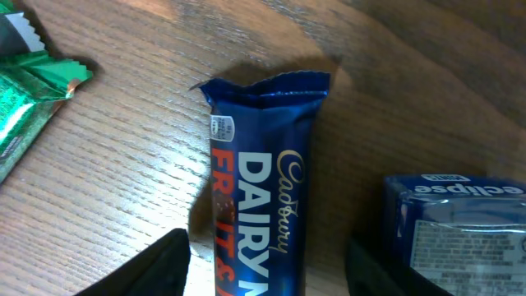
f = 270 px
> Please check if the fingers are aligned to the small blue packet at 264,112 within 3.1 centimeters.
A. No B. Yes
A
